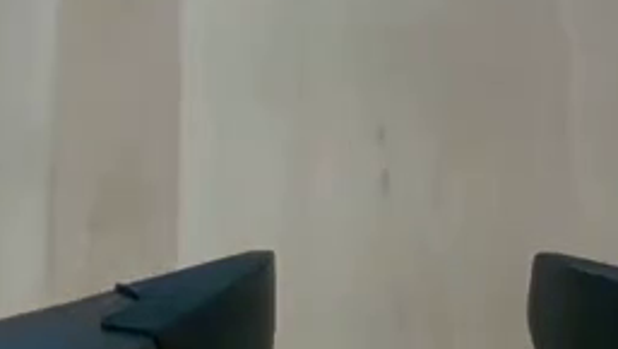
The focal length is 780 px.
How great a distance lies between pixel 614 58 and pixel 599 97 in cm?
1.6

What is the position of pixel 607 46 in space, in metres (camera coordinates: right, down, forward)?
(0.109, -0.047, 0.280)

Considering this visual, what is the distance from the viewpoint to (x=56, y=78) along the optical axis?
0.981 ft

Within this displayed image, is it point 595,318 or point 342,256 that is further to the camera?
point 342,256

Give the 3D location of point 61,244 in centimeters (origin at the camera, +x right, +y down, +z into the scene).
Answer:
(-9.0, 2.5, 28.8)

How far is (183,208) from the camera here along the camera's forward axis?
0.937ft

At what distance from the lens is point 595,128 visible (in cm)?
27.5

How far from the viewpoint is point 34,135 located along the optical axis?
29.6cm

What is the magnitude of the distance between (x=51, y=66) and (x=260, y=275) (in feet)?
0.76

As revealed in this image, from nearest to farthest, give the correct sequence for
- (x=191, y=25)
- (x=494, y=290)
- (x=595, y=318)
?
(x=595, y=318)
(x=494, y=290)
(x=191, y=25)

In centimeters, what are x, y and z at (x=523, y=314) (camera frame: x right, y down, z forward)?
(7.4, 4.8, 26.7)

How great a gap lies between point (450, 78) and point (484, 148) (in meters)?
0.03

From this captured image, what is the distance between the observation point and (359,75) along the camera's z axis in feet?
0.94

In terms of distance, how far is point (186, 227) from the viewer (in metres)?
0.28

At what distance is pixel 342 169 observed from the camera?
28.2cm

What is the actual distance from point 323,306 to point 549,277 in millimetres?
176

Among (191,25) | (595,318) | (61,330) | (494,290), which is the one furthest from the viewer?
(191,25)

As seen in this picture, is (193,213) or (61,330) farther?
(193,213)

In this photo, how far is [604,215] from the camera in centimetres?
27.0

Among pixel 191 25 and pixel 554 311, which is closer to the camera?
pixel 554 311

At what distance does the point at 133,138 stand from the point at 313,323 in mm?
95

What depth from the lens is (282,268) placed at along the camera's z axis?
0.914 ft

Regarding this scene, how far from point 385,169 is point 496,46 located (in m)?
0.06
